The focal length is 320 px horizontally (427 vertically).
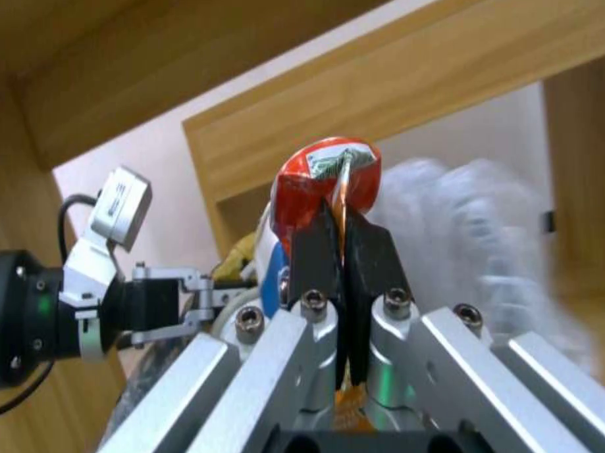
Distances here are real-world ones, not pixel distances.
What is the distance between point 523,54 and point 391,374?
0.355 metres

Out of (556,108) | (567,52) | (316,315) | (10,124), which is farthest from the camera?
(10,124)

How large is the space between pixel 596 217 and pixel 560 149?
4.70 inches

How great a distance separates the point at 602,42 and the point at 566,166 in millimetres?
333

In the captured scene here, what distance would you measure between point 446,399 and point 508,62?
0.357 metres

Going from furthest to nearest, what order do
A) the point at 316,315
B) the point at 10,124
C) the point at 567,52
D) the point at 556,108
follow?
the point at 10,124 > the point at 556,108 > the point at 567,52 > the point at 316,315

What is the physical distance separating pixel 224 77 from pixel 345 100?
1.398ft

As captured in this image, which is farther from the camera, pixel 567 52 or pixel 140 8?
pixel 140 8

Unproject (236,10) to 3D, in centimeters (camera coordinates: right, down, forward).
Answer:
(-13.7, -33.9, 66.1)

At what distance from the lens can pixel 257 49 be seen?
0.682 meters

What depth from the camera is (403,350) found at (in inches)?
3.47

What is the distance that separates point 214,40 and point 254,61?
9.3cm

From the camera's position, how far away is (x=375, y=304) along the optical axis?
0.311ft

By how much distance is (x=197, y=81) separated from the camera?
0.722 meters

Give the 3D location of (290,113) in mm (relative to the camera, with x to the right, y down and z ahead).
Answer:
(-14, -100, 375)

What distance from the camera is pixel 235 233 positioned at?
440 millimetres

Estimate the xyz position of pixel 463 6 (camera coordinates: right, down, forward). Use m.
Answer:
(0.166, -0.172, 0.325)

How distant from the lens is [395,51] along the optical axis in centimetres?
34.7

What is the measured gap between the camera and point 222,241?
42.2 cm

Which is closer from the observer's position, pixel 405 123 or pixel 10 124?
pixel 405 123

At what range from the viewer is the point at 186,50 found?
27.74 inches

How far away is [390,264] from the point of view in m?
0.108

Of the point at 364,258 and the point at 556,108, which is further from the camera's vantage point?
the point at 556,108
